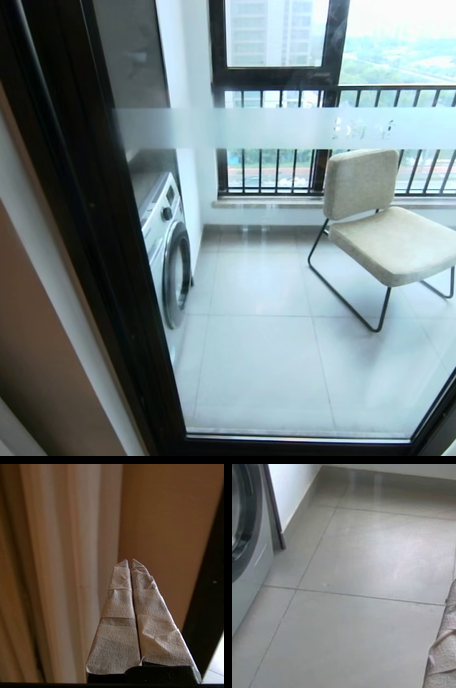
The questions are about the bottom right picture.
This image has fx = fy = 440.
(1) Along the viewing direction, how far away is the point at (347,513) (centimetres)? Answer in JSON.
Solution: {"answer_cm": 186}
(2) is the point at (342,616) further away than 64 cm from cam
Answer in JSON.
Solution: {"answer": true}
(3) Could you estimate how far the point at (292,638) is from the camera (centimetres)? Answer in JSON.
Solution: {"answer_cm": 145}
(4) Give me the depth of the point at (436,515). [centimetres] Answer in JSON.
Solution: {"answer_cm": 182}
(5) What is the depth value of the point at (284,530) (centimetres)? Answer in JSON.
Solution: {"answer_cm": 173}
